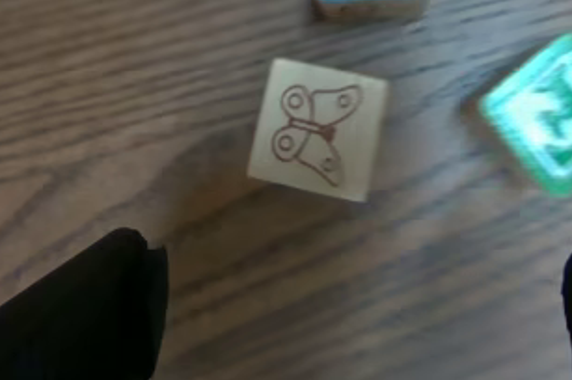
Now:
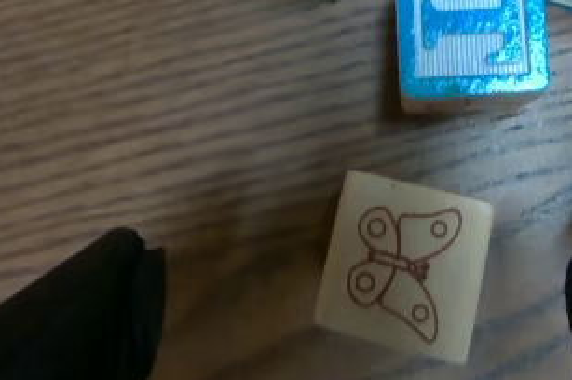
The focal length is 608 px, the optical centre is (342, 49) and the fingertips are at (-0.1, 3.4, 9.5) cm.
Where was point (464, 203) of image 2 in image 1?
[364, 81]
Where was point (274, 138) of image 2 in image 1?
[220, 42]
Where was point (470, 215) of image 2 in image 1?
[368, 89]
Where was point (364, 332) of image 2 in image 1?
[285, 180]
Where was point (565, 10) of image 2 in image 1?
out of view
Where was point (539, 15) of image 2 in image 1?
out of view
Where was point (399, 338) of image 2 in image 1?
[312, 184]
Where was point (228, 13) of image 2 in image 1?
out of view
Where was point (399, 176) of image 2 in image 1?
[314, 62]
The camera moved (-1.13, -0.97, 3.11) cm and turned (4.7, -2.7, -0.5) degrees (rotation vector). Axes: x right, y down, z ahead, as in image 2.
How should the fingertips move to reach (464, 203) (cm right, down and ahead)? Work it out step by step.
In image 1: (364, 81)
Lens distortion: small
With the camera's turn undone = (364, 81) rotated by (-4.7, 2.7, 0.5) degrees = (393, 132)
Disparity in x = 393 - 464 = -71 px
Pixels from centre = 393 - 342 = 51 px
Depth = (focal length * move right - pixels from centre * move ahead) / disparity = (608 * (-1.13) - 51 * 3.11) / (-71) = (-687.04 - 158.61) / (-71) = -845.65 / (-71) = 11.9 cm
Right of the camera = (x - centre x) * depth / focal length = (464 - 342) * 11.9 / 608 = 2.4 cm
Down from the camera = (y - centre y) * depth / focal length = (203 - 49) * 11.9 / 608 = 3.0 cm
Offset = (right, down, depth) - fingertips = (2.4, 3.0, 11.9) - (-0.1, 3.4, 9.5) = (2.5, -0.4, 2.4) cm
Between the fingers? no
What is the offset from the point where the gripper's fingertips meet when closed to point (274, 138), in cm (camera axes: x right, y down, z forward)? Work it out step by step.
In image 1: (220, 42)
Lens distortion: small
With the camera's turn undone = (220, 42) rotated by (-4.7, 2.7, 0.5) degrees = (249, 91)
Disparity in y = 91 - 138 = -47 px
Pixels from centre = 91 - 49 = 42 px
Depth = (focal length * move down - pixels from centre * move ahead) / disparity = (608 * (-0.97) - 42 * 3.11) / (-47) = (-589.76 - 130.62) / (-47) = -720.38 / (-47) = 15.3 cm
Right of the camera = (x - centre x) * depth / focal length = (274 - 342) * 15.3 / 608 = -1.7 cm
Down from the camera = (y - centre y) * depth / focal length = (138 - 49) * 15.3 / 608 = 2.2 cm
Offset = (right, down, depth) - fingertips = (-1.7, 2.2, 15.3) - (-0.1, 3.4, 9.5) = (-1.6, -1.2, 5.8) cm
Between the fingers? no
